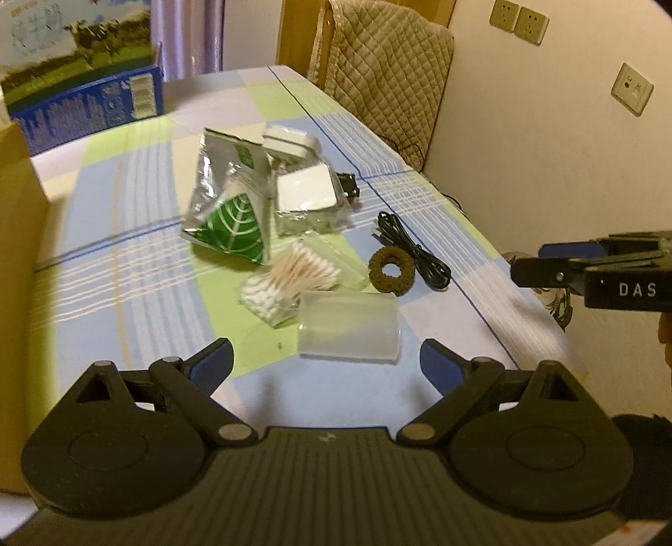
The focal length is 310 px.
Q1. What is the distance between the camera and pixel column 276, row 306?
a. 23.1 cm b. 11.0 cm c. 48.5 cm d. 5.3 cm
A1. a.

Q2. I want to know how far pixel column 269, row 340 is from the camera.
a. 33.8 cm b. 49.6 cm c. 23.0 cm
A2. c.

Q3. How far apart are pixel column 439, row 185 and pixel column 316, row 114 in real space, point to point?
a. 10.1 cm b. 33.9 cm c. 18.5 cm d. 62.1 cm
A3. d.

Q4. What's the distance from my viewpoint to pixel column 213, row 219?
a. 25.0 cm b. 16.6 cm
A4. a.

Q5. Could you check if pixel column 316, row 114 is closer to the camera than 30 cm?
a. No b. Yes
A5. a.

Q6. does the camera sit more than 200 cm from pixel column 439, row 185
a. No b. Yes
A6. a.

